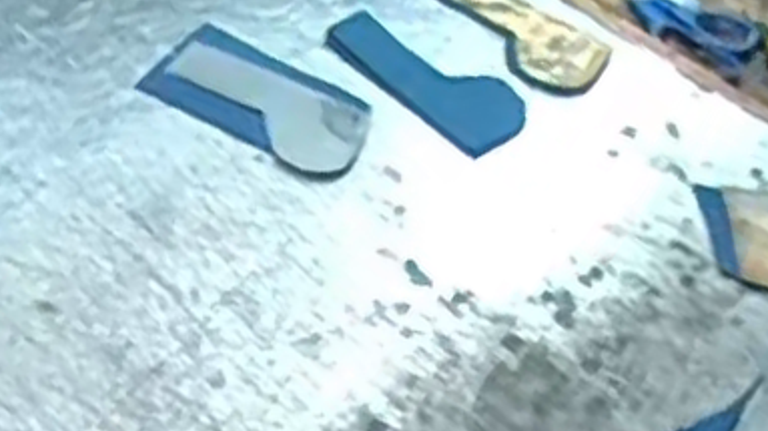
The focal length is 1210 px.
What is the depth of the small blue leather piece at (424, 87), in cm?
73.7
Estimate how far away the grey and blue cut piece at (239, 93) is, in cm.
71.6
